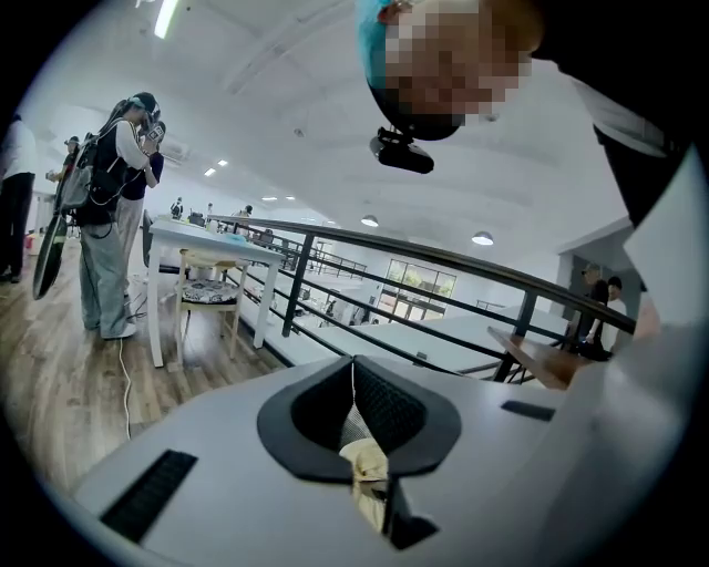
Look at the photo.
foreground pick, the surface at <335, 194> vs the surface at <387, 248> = the surface at <387, 248>
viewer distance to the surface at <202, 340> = 0.95 m
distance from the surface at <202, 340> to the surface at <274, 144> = 3.96 m
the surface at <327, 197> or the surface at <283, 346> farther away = the surface at <327, 197>
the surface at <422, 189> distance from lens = 4.20 m
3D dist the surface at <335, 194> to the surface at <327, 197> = 0.29 m
